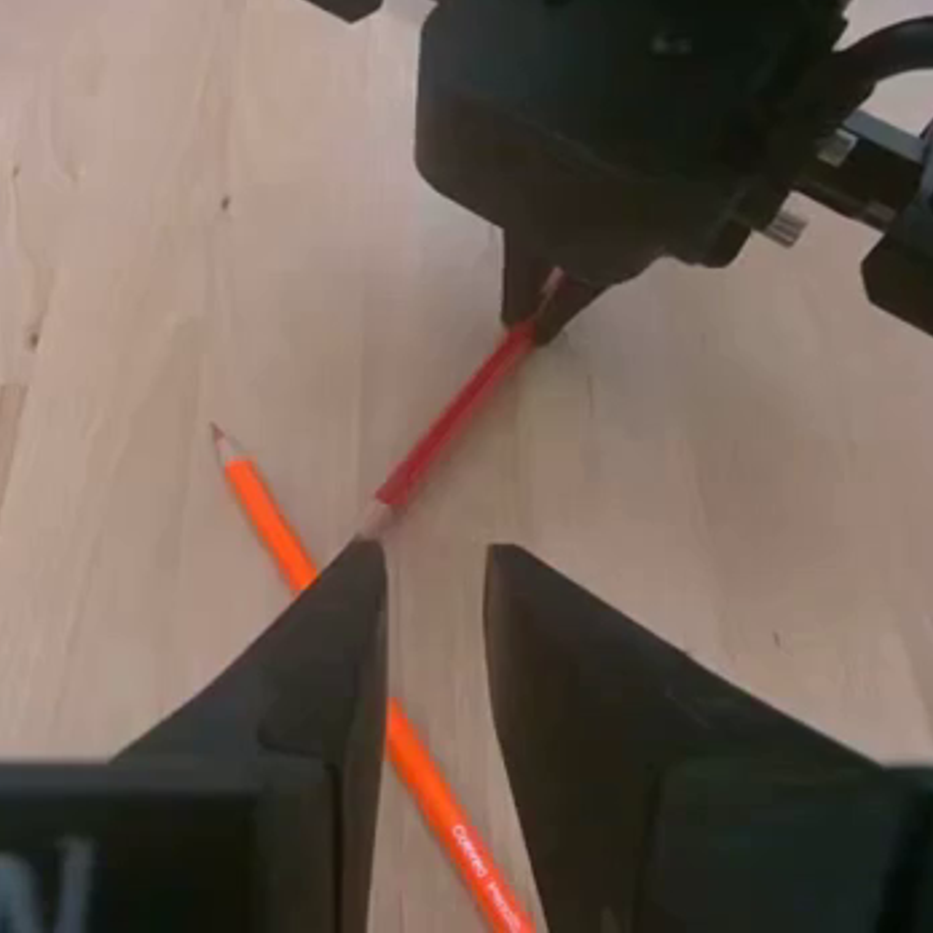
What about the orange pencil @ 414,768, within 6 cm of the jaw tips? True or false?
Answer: False
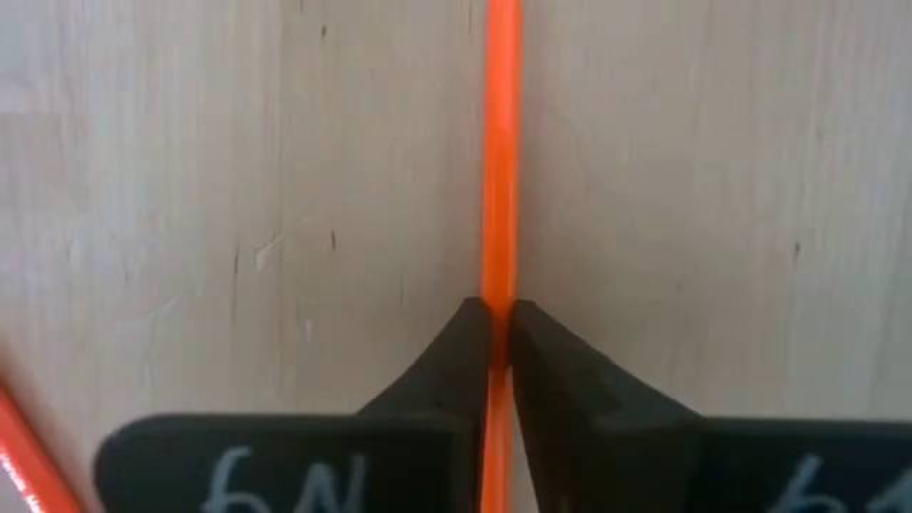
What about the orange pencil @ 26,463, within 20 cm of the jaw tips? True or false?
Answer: True
